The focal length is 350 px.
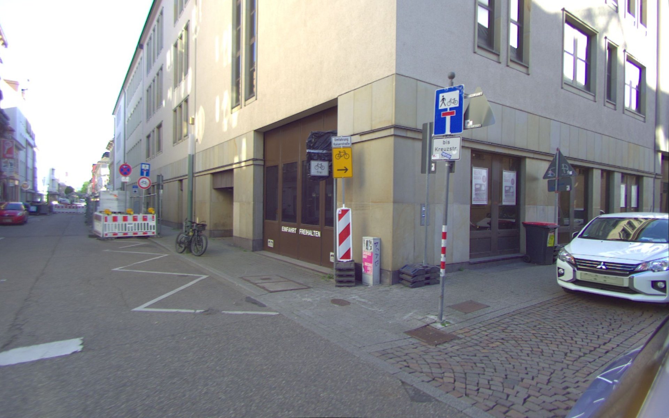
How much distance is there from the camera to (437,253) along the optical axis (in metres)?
7.38

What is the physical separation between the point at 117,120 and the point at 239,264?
191 feet

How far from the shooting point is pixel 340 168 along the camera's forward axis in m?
7.28

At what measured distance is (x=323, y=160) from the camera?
747 centimetres

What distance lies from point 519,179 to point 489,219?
5.80 feet

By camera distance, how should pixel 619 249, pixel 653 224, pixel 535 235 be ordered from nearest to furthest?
pixel 619 249 < pixel 653 224 < pixel 535 235

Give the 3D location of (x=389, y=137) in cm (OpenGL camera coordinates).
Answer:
(116, 129, -682)

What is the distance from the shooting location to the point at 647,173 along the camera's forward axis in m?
14.2

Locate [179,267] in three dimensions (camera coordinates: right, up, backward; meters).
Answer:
(-3.77, -1.51, -8.69)

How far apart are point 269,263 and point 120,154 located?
49.9m

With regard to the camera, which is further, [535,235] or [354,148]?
[535,235]

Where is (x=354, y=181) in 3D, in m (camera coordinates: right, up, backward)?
(0.54, 0.51, -7.67)

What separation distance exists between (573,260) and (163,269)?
8.67 meters

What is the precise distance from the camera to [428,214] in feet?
23.7

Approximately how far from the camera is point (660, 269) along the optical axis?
205 inches

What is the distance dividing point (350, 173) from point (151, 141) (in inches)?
1048

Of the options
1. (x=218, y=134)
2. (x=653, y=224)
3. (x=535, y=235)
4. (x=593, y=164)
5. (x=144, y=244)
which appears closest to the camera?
(x=653, y=224)

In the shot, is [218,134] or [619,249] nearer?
[619,249]

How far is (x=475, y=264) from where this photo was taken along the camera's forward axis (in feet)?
26.5

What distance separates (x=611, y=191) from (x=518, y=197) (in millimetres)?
6438

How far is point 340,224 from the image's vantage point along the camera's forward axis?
23.5 ft

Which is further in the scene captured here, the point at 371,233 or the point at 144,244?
the point at 144,244

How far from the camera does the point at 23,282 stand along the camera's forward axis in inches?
266
